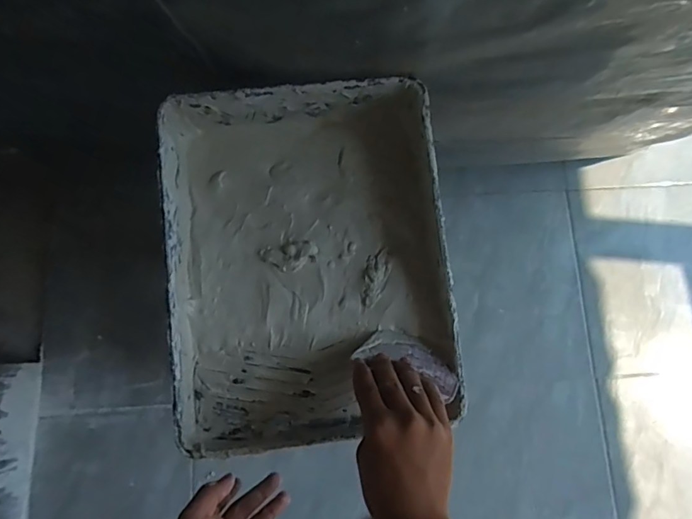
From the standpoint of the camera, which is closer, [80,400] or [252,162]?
[252,162]

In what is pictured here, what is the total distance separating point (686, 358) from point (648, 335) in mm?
85

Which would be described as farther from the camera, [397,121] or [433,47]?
[397,121]

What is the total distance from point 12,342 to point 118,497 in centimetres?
36.0

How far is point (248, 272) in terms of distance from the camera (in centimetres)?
50.9

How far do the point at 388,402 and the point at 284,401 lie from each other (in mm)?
136

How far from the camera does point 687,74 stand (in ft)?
1.533

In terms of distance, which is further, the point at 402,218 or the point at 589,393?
the point at 589,393

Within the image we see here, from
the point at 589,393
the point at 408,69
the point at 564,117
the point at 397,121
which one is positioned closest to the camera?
the point at 408,69

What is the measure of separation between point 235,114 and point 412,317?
28.4cm

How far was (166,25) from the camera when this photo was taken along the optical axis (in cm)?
38.5

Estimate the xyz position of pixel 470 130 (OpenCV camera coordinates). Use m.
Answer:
(0.167, -0.172, 0.636)

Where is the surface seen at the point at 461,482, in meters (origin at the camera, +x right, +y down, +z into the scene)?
(0.220, 0.420, 0.900)

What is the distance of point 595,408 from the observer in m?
0.921

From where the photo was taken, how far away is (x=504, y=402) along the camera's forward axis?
3.023ft

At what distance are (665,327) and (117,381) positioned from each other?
1.104 m

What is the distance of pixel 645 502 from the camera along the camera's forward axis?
0.889 m

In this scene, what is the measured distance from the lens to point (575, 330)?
0.954 meters

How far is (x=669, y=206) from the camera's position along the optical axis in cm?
100.0

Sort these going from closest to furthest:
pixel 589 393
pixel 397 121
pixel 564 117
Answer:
pixel 397 121, pixel 564 117, pixel 589 393

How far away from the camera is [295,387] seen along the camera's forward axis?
48.6 cm

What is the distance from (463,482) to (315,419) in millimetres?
556

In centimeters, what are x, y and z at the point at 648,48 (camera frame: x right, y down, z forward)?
(25.7, -17.9, 39.9)
